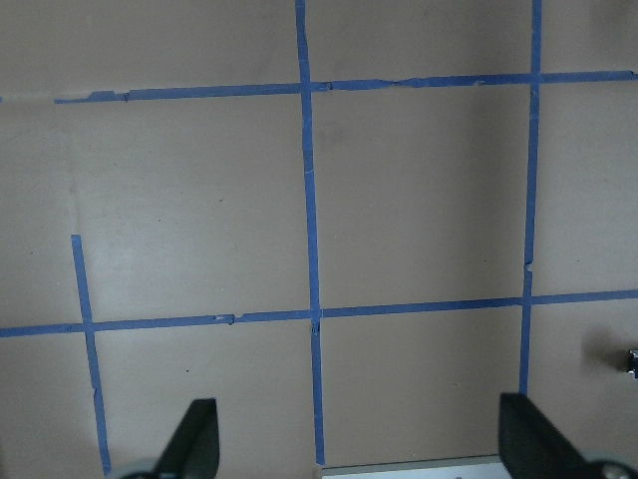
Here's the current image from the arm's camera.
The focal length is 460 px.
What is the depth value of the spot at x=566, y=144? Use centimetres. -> 49.3 centimetres
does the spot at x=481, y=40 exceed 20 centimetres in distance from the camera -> Yes
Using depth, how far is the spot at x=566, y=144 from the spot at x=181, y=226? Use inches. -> 16.5 inches
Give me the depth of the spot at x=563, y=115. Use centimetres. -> 48.7 centimetres
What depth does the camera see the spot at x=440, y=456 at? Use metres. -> 0.553 metres
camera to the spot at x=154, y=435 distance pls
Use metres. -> 0.526 metres
